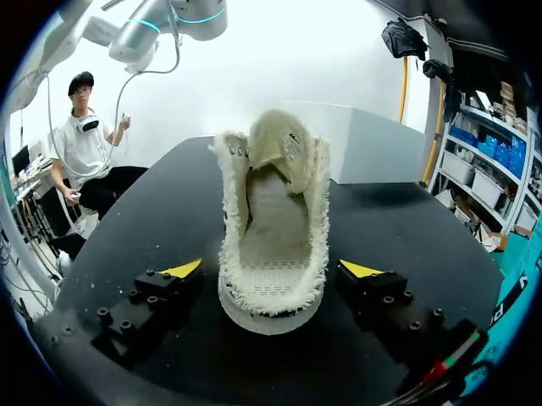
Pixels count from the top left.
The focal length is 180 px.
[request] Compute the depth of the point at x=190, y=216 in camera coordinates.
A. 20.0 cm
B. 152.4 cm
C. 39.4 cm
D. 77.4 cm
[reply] A
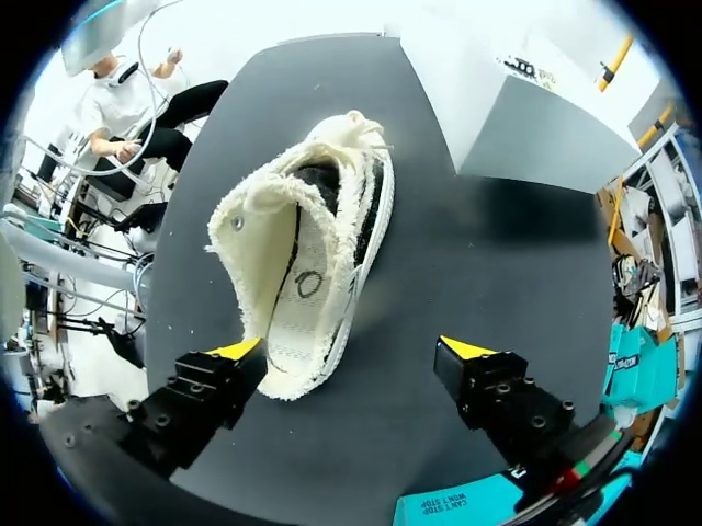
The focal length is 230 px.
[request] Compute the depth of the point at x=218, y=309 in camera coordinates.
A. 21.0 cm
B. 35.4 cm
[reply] A
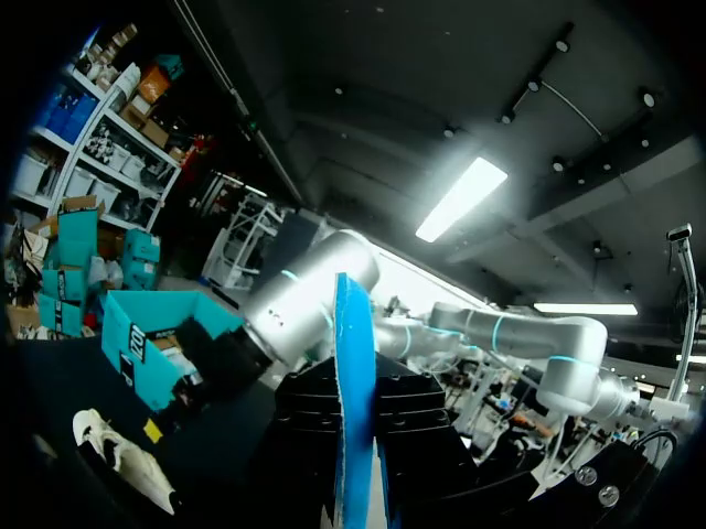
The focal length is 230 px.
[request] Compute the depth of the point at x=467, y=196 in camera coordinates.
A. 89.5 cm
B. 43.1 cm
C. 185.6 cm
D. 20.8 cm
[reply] C
